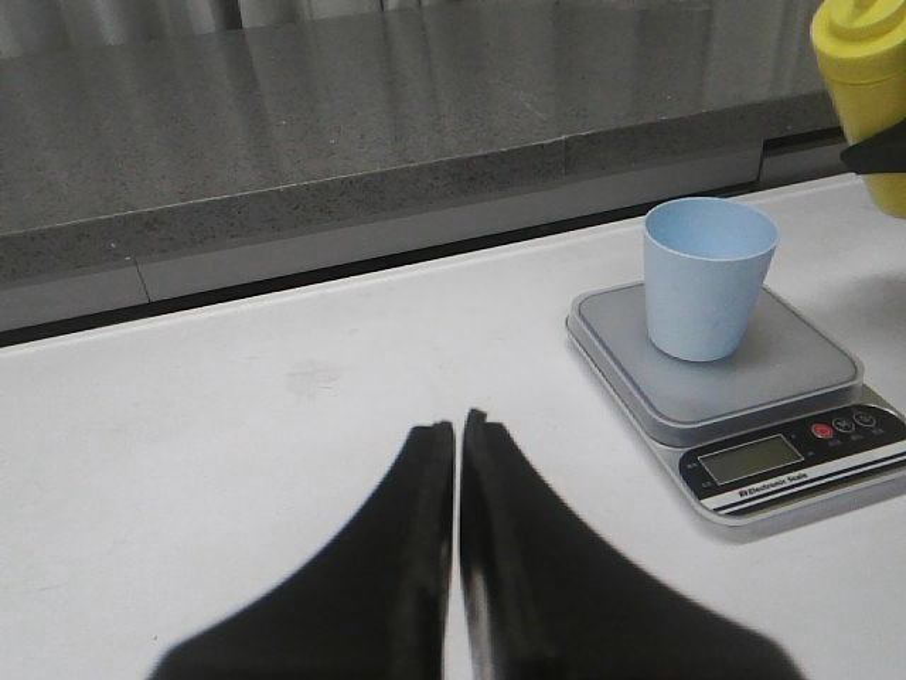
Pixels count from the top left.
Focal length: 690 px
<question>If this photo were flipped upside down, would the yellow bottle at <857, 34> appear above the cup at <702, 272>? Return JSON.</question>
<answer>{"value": "no"}</answer>
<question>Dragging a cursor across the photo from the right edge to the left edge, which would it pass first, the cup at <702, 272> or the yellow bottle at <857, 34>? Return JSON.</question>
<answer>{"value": "the yellow bottle"}</answer>
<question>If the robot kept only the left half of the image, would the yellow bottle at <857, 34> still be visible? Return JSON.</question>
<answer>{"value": "no"}</answer>
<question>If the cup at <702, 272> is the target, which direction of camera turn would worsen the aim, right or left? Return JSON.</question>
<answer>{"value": "left"}</answer>
